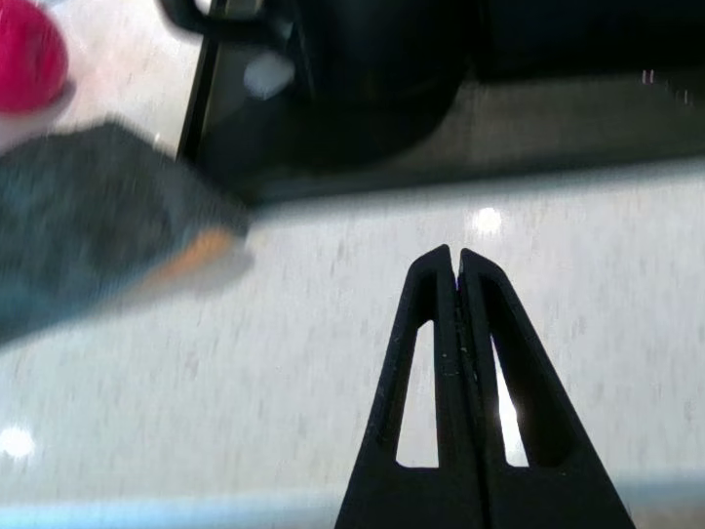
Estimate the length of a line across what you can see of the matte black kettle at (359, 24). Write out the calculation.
Actual size ≈ 17.1 cm
Opposite edges: (176, 24), (472, 24)
Size in pixels = 472 - 176 = 296 px
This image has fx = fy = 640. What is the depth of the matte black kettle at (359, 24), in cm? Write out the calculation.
Distance = focal length × actual size / size in pixels = 640 × 17.1 / 296 = 37.0 cm
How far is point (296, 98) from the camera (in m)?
0.41
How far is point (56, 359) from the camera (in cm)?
32.6
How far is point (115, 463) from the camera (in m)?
0.29
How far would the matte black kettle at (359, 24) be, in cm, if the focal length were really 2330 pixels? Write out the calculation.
Distance = focal length × actual size / size in pixels = 2330 × 17.1 / 296 = 134.6 cm
